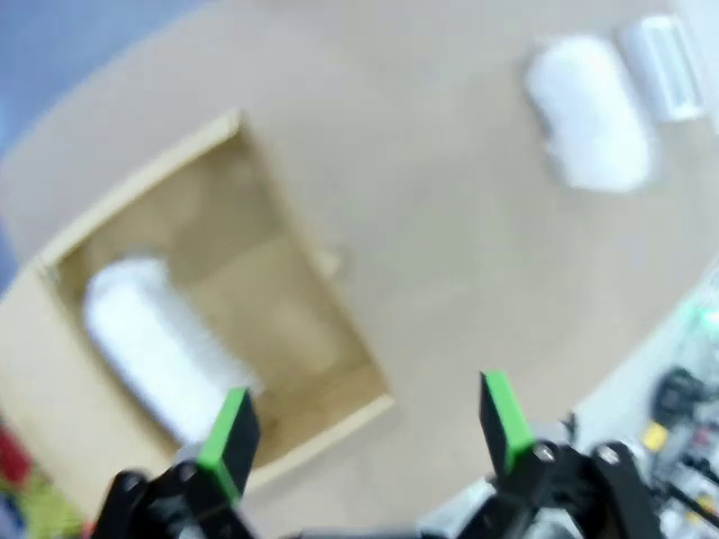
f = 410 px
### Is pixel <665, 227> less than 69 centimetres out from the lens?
yes

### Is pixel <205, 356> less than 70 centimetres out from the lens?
yes

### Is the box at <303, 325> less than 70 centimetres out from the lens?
yes

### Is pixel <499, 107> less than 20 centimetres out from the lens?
no

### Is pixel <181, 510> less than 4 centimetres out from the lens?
no

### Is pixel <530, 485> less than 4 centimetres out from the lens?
no

